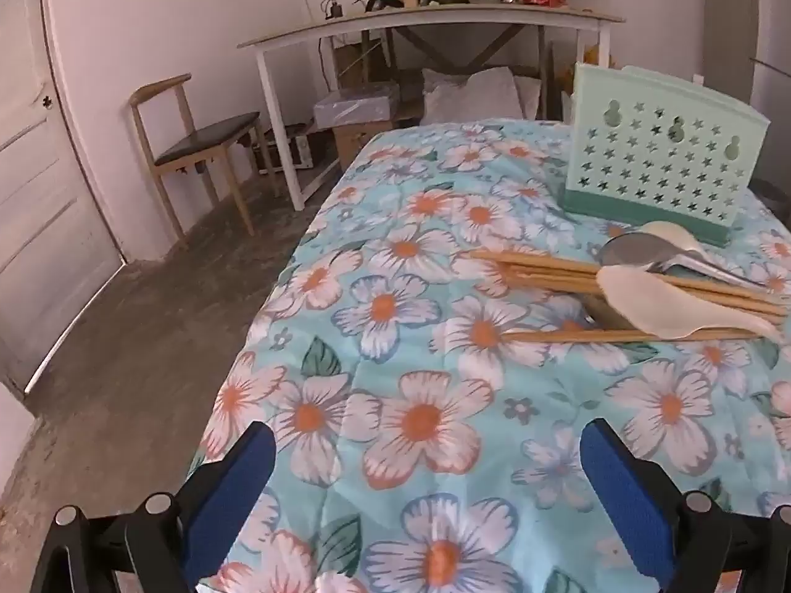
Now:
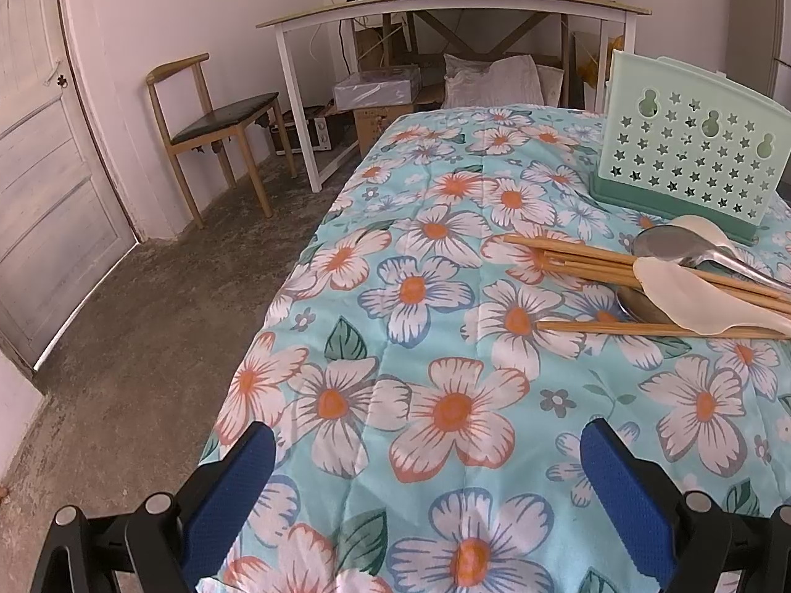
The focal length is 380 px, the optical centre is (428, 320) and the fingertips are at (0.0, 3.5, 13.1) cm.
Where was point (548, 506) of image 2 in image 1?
[513, 509]
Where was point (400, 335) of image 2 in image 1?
[371, 352]
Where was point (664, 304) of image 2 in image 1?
[628, 311]
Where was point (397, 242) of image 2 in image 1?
[369, 262]
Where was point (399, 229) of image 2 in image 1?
[371, 249]
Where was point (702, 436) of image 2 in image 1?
[669, 437]
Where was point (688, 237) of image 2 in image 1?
[656, 243]
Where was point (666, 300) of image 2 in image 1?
[630, 307]
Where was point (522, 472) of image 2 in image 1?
[487, 477]
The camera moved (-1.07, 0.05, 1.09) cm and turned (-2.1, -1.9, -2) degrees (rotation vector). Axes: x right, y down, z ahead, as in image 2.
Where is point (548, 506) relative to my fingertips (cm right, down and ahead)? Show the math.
Same point in image 1: (513, 509)
Lens distortion: too large to triangulate
Depth ≈ 13.9 cm
Right of the camera ≈ 5.0 cm
Down from the camera ≈ 7.8 cm
From the fingertips = (right, down, depth) - fingertips = (5.0, 7.8, 13.9) - (0.0, 3.5, 13.1) = (5.0, 4.3, 0.8) cm
Would the fingertips close on that exact spot? no
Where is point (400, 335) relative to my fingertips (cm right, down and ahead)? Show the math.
Same point in image 1: (371, 352)
Lens distortion: small
Without the rotation = (371, 352) rotated by (2.1, 1.9, 2) degrees = (383, 336)
Parallax in x = 383 - 400 = -17 px
Pixels from centre = 383 - 428 = -45 px
Depth = (focal length × move right - pixels from centre × move ahead) / parallax = (380 × (-1.07) - (-45) × 1.09) / (-17) = (-406.6 - (-49.05)) / (-17) = -357.55 / (-17) = 21.0 cm
Right of the camera = (x - centre x) × depth / focal length = (400 - 428) × 21.0 / 380 = -1.5 cm
Down from the camera = (y - centre y) × depth / focal length = (335 - 320) × 21.0 / 380 = 0.8 cm
From the fingertips = (right, down, depth) - fingertips = (-1.5, 0.8, 21.0) - (0.0, 3.5, 13.1) = (-1.5, -2.7, 7.9) cm
Would the fingertips close on that exact spot? no
